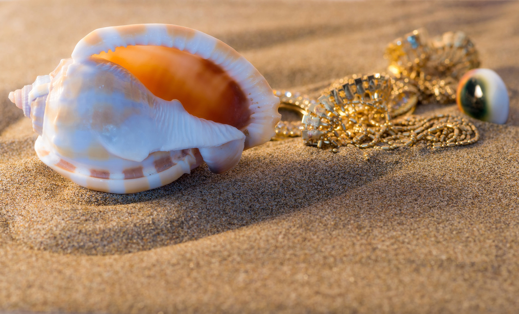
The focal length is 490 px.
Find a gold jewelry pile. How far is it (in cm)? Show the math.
Pixel: (388, 100)
Edges: (273, 138), (478, 63)
Span in the image = √((478 − 273)² + (138 − 63)²) = 218 px
Physical span ≈ 7.0 cm
Distance = focal length × physical span ÷ span in the image = 490 × 7.0 ÷ 218 = 15.7 cm
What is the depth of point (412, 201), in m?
0.121
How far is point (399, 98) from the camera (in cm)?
17.2
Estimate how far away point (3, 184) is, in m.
0.129
